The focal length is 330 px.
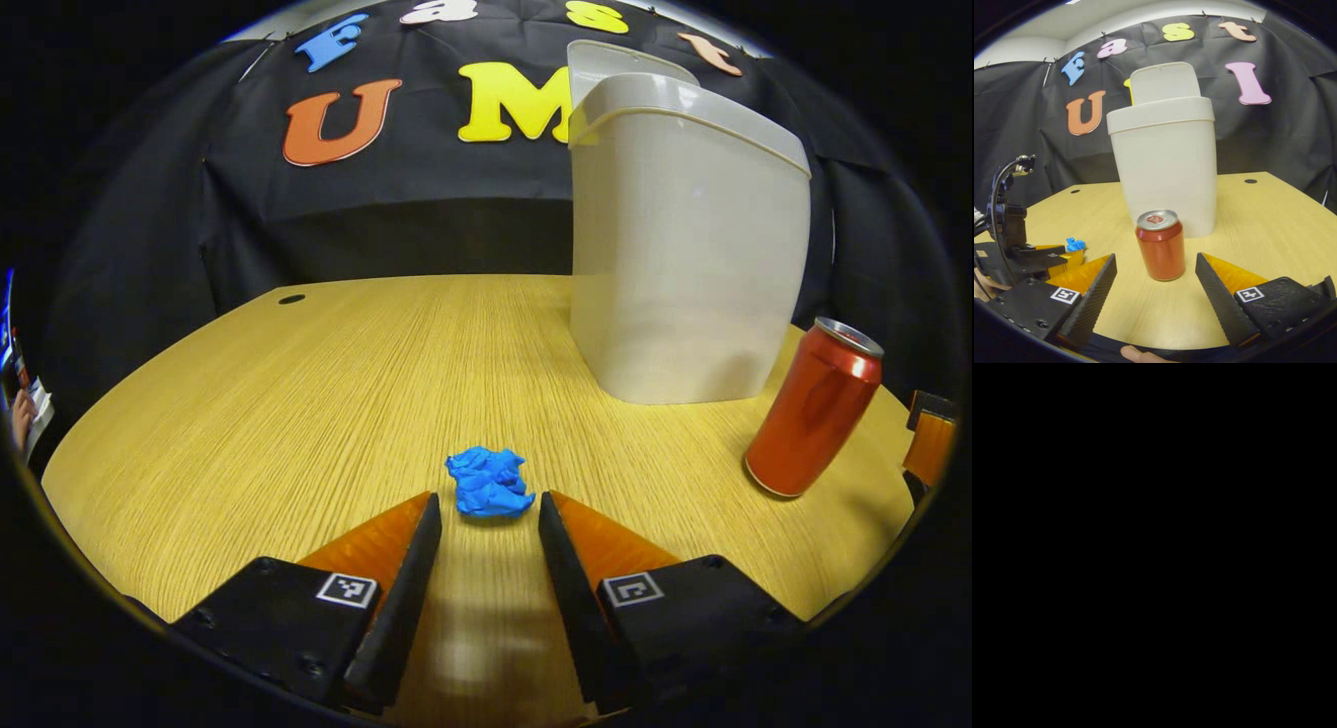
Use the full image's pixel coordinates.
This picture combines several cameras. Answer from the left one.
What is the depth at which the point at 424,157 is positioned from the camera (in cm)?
50.4

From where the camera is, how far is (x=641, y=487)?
149 millimetres

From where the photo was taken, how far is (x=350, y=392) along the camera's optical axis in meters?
0.235

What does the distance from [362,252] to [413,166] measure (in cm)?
22.5

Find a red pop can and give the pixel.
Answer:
(812, 409)

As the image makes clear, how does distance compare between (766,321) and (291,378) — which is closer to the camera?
(766,321)

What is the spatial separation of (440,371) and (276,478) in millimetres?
162

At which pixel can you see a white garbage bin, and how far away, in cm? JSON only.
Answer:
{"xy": [687, 242], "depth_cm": 15.8}

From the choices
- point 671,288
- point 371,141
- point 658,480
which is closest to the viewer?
point 658,480

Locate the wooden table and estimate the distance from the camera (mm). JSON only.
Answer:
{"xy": [306, 385], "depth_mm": 246}

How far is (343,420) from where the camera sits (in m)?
0.203

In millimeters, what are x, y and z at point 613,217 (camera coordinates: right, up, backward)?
(81, 108, -178)

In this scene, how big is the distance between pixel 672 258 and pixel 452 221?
1.609ft

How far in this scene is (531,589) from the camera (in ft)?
0.330

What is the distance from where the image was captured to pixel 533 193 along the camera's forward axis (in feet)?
1.741

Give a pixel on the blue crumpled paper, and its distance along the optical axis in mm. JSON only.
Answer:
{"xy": [487, 482], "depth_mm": 133}

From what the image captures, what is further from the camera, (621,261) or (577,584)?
(621,261)

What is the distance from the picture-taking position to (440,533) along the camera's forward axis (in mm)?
128

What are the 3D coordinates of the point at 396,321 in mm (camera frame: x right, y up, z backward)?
(-110, 60, -382)

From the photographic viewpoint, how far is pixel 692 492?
0.139 metres

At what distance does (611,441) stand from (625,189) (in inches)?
7.05
